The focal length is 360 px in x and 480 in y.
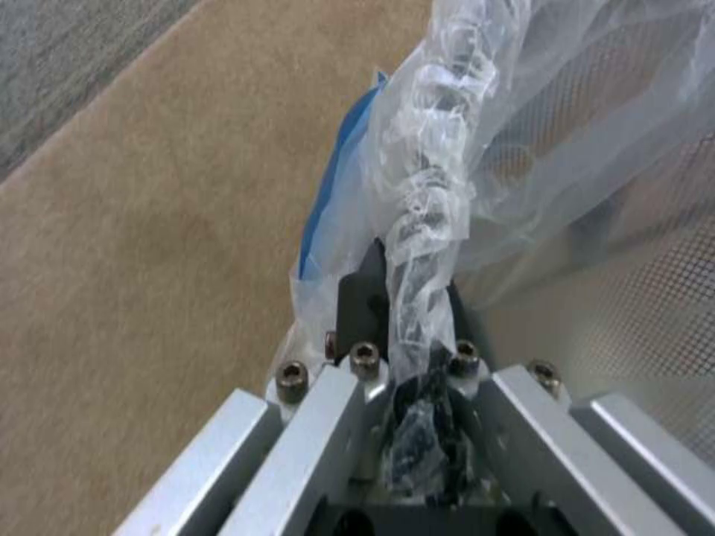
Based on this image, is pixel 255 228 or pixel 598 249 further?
pixel 255 228

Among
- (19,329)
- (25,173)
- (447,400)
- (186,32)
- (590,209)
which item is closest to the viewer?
(447,400)

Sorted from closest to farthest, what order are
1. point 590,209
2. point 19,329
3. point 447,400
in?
point 447,400 < point 590,209 < point 19,329

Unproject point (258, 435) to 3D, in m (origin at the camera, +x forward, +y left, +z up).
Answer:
(0.079, 0.022, -0.027)

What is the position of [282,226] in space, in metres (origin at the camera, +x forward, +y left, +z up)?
(0.410, 0.085, 0.038)

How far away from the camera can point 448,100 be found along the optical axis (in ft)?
0.384

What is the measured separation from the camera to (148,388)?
1.093 ft

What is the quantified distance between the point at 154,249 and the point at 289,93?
0.218 meters

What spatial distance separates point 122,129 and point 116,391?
0.220 meters

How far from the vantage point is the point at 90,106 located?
0.401 meters

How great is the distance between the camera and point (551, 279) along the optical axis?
0.232 metres

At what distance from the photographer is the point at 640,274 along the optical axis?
20.0cm

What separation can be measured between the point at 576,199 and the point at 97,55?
1.690 ft

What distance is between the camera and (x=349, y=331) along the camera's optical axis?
11.1cm

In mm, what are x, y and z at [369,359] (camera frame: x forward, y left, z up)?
(98, -3, -18)

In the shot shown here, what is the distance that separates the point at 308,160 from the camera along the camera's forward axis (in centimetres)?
44.3

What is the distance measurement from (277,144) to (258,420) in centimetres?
39.4

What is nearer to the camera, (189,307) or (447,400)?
(447,400)

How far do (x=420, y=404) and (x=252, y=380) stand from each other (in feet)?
0.949

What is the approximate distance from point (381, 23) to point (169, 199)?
1.183 ft

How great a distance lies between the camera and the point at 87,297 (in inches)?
13.57

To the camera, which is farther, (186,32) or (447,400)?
(186,32)

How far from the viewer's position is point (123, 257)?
0.363 m
